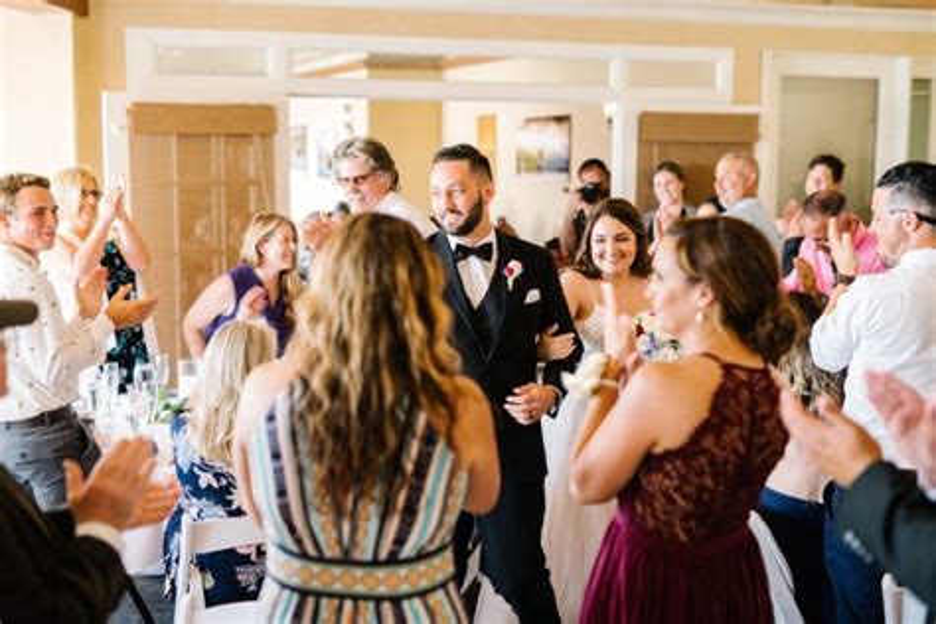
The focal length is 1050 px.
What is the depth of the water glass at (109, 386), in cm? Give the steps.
Edges: (110, 361), (107, 405)
Real size ≈ 15.0 cm
Size in pixels = sqrt((110 - 107)^2 + (405 - 361)^2) = 44 px
Depth = focal length * real size / size in pixels = 1050 * 15.0 / 44 = 358.0 cm
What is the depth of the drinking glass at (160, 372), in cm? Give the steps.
Edges: (161, 353), (163, 387)
Real size ≈ 12.8 cm
Size in pixels = sqrt((163 - 161)^2 + (387 - 353)^2) = 34 px
Depth = focal length * real size / size in pixels = 1050 * 12.8 / 34 = 395.3 cm
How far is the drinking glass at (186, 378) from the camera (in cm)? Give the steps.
Edges: (186, 358), (186, 397)
Real size ≈ 14.9 cm
Size in pixels = 397 - 358 = 39 px
Depth = focal length * real size / size in pixels = 1050 * 14.9 / 39 = 401.2 cm
